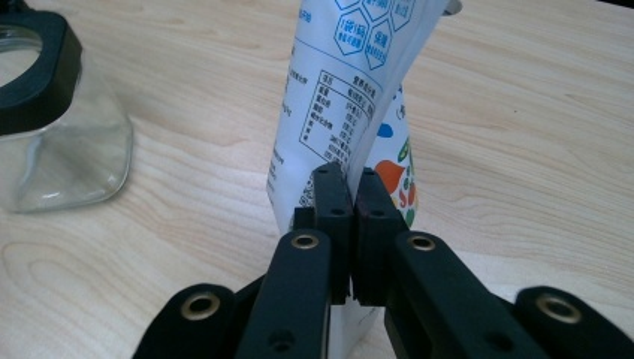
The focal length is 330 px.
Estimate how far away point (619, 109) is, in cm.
25.1
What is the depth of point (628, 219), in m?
0.20
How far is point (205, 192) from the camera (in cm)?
20.4
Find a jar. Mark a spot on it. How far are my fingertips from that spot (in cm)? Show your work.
Where the fingertips would meet: at (342, 198), depth ≈ 11.2 cm
Jar: at (42, 153), depth ≈ 21.8 cm
Ahead = object depth - fingertip depth = 21.8 - 11.2 = 10.6 cm
Right of the fingertips ≈ -19.4 cm
Down from the fingertips ≈ -2.4 cm
Distance = √(ahead² + right² + down²) = √(10.6² + (-19.4)² + (-2.4)²) = 22.2 cm
